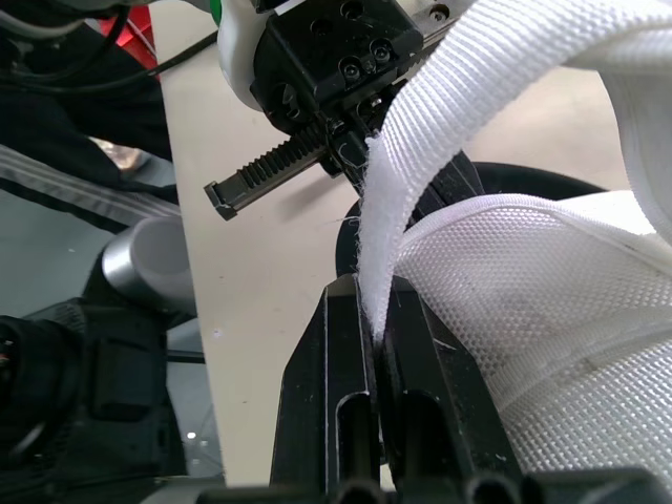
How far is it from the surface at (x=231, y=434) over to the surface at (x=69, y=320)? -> about 19.6 centimetres
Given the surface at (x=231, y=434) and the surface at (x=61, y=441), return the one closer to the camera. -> the surface at (x=231, y=434)
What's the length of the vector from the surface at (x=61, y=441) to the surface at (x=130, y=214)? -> about 68.3 centimetres
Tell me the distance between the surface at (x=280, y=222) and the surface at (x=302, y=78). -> about 8.9 centimetres
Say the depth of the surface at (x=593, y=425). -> about 6.9 centimetres
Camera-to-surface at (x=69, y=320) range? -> about 28.7 centimetres
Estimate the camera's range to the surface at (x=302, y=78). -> about 10.7 centimetres
